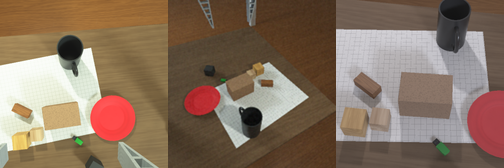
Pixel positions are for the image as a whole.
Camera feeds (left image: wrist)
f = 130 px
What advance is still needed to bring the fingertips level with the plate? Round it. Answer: 33 cm
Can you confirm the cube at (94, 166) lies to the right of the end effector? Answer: Yes
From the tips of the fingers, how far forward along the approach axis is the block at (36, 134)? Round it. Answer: 28 cm
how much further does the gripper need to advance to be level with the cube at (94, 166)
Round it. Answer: 26 cm
